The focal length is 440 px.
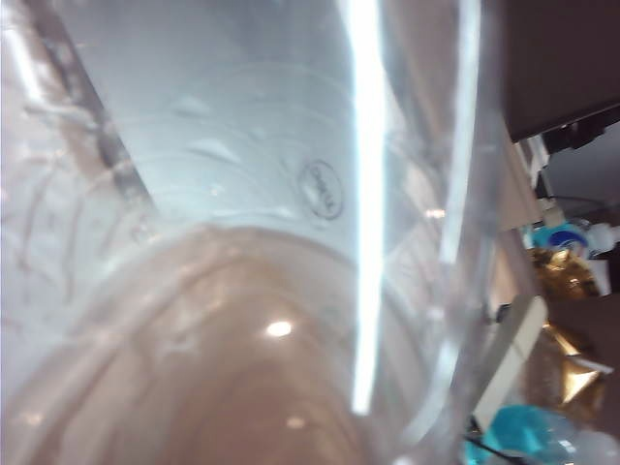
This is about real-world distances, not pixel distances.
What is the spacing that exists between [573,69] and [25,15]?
0.462 metres

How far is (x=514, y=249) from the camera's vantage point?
0.522m

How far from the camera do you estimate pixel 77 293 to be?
176 millimetres

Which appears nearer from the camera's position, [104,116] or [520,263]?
[104,116]

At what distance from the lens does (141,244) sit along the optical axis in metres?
0.198

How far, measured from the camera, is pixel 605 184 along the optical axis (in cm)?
139.2

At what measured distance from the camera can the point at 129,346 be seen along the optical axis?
0.599ft

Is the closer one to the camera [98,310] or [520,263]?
[98,310]

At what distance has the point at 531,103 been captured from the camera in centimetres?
47.1

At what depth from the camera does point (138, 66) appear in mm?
207

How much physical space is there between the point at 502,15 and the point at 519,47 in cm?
3.8

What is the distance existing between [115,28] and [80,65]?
0.024 m

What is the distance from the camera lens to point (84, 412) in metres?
0.166

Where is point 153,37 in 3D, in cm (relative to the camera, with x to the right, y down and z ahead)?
(-7.7, -9.3, 21.2)

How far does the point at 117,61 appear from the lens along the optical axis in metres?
0.201

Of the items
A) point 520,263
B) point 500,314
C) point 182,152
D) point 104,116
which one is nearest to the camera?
point 104,116

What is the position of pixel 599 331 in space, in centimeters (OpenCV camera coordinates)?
(33.4, 11.9, 52.1)

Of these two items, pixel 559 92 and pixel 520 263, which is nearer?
pixel 559 92

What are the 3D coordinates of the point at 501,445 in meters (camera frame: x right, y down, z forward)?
(0.144, 0.166, 0.344)

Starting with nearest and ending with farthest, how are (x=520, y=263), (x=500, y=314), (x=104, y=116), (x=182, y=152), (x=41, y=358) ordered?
(x=41, y=358) < (x=104, y=116) < (x=182, y=152) < (x=500, y=314) < (x=520, y=263)

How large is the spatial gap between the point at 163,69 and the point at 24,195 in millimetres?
88

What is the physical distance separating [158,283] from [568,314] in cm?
50.0

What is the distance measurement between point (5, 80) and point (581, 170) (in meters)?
1.568
